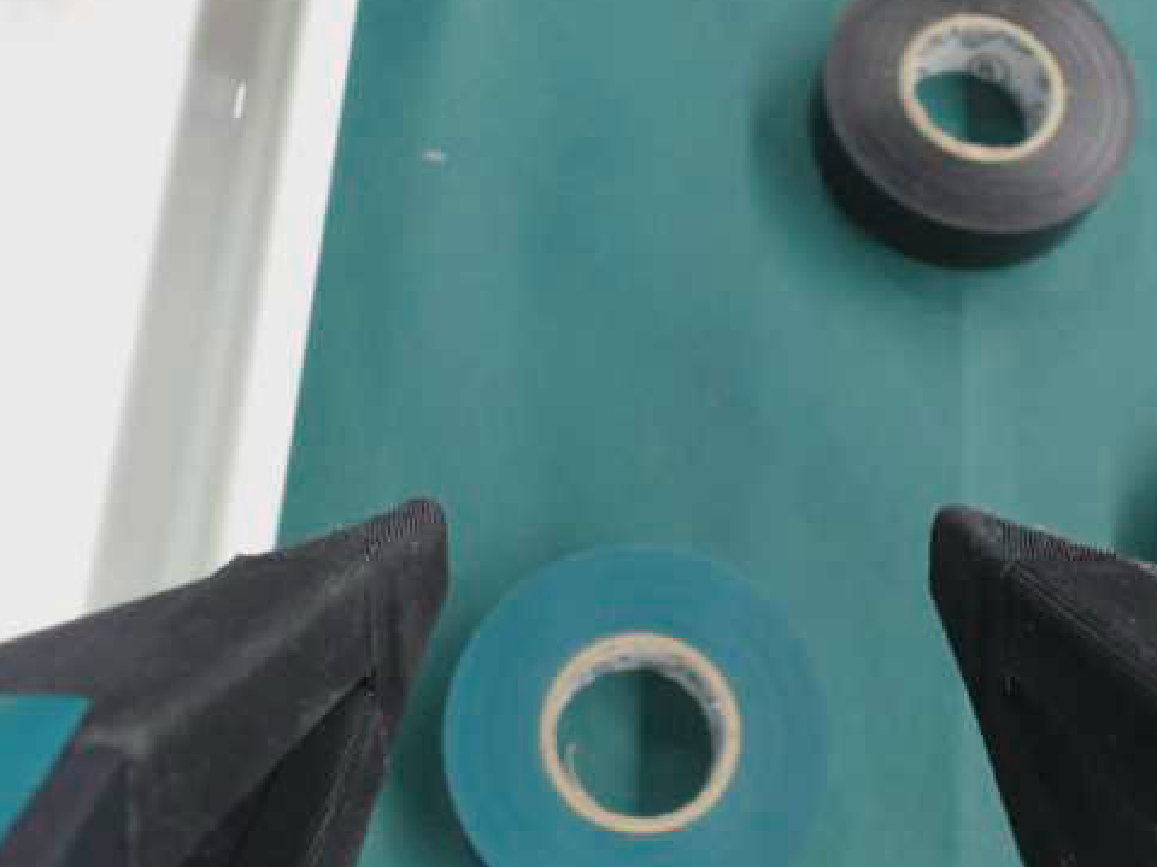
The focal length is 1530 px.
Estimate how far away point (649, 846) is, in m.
0.28
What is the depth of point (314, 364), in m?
0.32
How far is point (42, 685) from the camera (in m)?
0.10
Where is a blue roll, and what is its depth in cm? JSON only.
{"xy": [611, 610], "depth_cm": 29.1}
